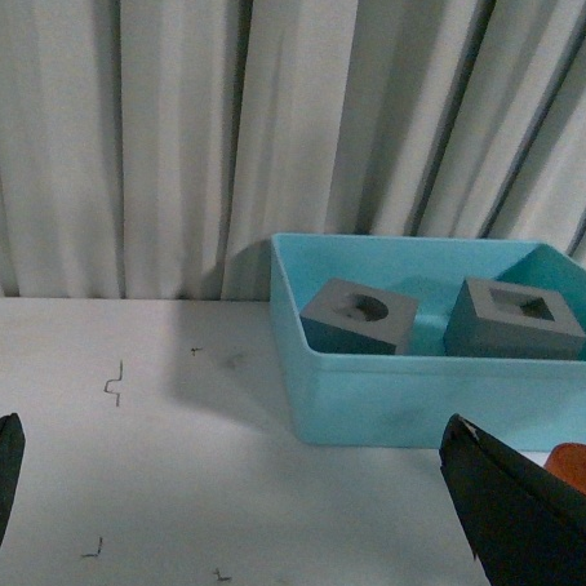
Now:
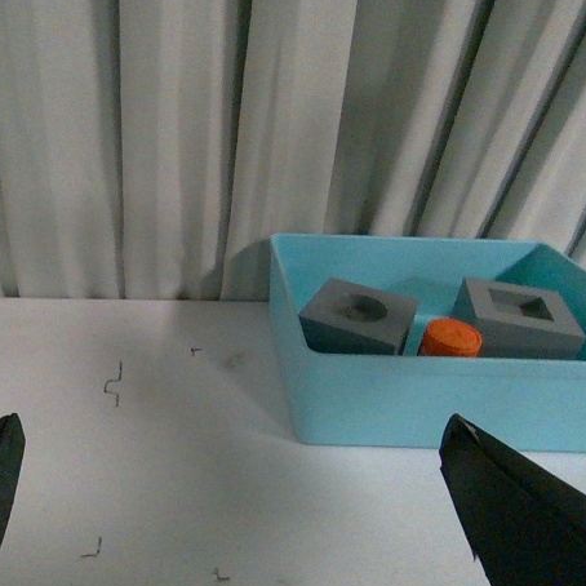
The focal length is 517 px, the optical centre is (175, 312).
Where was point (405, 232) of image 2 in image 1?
[406, 233]
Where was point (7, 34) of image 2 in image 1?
[8, 33]
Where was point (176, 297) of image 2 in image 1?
[176, 297]
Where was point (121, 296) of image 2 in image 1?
[122, 295]
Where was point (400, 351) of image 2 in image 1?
[401, 351]
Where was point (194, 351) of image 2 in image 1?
[194, 351]
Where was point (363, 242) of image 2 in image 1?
[364, 241]
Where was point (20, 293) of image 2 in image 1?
[20, 292]
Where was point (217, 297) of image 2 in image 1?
[218, 297]
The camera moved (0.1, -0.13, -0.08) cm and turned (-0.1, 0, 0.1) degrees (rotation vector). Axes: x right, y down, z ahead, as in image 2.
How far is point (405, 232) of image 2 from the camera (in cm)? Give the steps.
Same point in image 1: (406, 233)
Lens distortion: small
Without the rotation = (406, 233) rotated by (0.1, 0, -0.1) degrees = (406, 232)
Parallax in x = 406 − 405 = 1 px, too small to triangulate
Depth by eye ≈ 61.1 cm
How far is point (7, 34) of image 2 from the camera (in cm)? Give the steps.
Same point in image 1: (8, 33)
Lens distortion: small
Without the rotation = (8, 33) rotated by (0.1, 0, -0.1) degrees = (7, 32)
Parallax in y = 32 − 34 = -2 px, too small to triangulate
Depth by eye ≈ 47.3 cm
